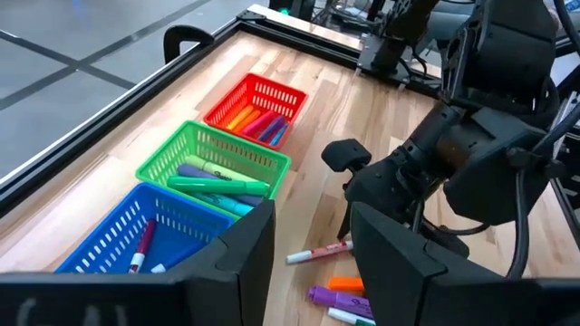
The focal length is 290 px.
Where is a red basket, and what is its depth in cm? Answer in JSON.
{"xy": [260, 93], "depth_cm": 50.9}
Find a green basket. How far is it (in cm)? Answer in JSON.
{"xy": [200, 140], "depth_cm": 40.4}
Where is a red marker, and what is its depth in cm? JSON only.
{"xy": [138, 259], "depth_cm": 29.5}
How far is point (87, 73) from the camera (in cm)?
180.6
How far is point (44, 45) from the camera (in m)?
1.921
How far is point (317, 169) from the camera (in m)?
0.458
